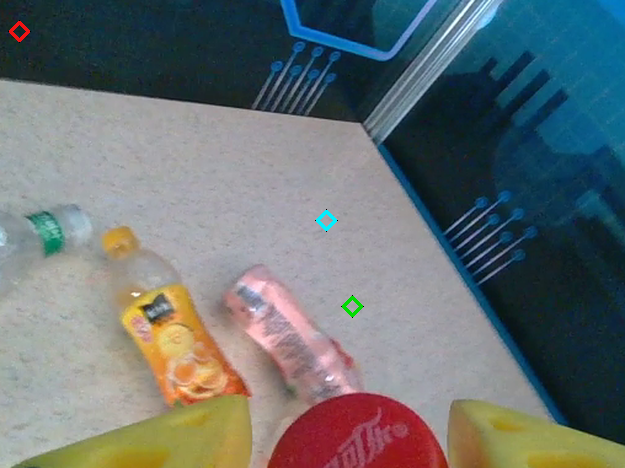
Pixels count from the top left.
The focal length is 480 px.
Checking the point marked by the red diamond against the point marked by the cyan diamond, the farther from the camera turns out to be the point marked by the cyan diamond.
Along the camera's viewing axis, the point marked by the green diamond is 62.3 cm out.
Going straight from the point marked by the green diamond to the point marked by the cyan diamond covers 14.4 cm.
